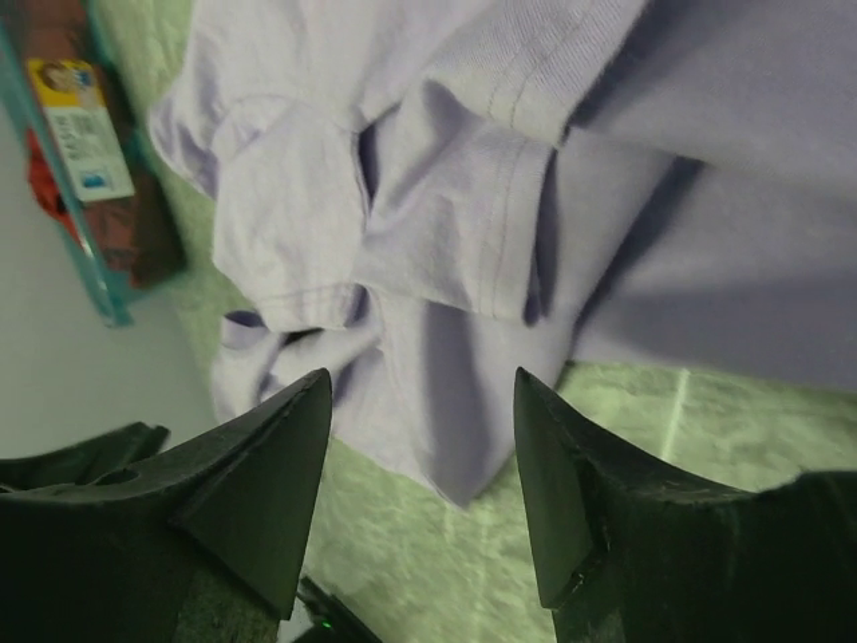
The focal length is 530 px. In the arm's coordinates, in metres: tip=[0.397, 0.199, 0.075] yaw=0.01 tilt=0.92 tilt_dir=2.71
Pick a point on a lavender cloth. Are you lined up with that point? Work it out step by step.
Lavender cloth: pixel (603, 180)
Where the gripper would land if lowered vertically: (534, 327)
Offset right in the picture ~ 0.020 m
Offset up in the picture ~ 0.054 m
Picture right, in the arm's axes = (cos(yaw), sin(yaw)) = (cos(0.01), sin(0.01)) = (1.000, 0.010)
Picture up, in the arm's axes = (-sin(yaw), cos(yaw)) = (-0.010, 1.000)
Move = offset right * picture right + offset up * picture up = 0.020 * (1.000, 0.010) + 0.054 * (-0.010, 1.000) = (0.019, 0.054) m
Goal = tip + move = (0.397, 0.199) + (0.019, 0.054) = (0.416, 0.253) m
Distance to move = sqrt(0.019**2 + 0.054**2) = 0.057 m
Lined up (within 0.02 m)? 0.057 >= 0.02, so no
